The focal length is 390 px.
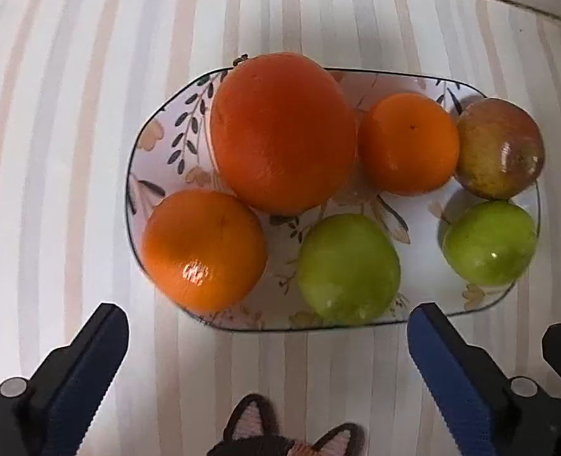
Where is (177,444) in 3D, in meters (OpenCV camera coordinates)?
(-0.067, 0.147, 0.225)

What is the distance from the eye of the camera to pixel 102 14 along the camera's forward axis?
251 millimetres

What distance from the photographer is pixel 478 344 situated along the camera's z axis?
0.823ft

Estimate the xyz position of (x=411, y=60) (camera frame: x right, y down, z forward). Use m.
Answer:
(0.104, -0.129, 0.271)

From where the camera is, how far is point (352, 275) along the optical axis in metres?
0.187

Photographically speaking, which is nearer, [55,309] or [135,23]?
[55,309]

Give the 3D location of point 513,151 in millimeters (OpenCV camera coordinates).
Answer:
(138, -42, 196)

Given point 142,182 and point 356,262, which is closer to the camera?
point 356,262

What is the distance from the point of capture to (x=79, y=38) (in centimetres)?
24.8

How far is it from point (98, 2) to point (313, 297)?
28.0 cm

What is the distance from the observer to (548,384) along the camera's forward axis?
25.4 centimetres

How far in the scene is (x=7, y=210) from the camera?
0.754 feet

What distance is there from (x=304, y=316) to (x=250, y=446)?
101 mm

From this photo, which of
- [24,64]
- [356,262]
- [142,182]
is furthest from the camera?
[24,64]

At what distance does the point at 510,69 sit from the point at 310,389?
310 mm

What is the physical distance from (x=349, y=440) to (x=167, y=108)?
0.814 ft

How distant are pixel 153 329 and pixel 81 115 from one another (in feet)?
0.516

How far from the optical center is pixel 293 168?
0.591 feet

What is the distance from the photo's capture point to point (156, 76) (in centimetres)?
25.0

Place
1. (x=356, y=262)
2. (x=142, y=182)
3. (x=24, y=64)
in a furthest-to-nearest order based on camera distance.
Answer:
(x=24, y=64), (x=142, y=182), (x=356, y=262)

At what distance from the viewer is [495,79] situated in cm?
27.8

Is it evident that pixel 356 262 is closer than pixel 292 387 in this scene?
Yes

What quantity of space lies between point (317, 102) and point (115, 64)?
0.167 meters
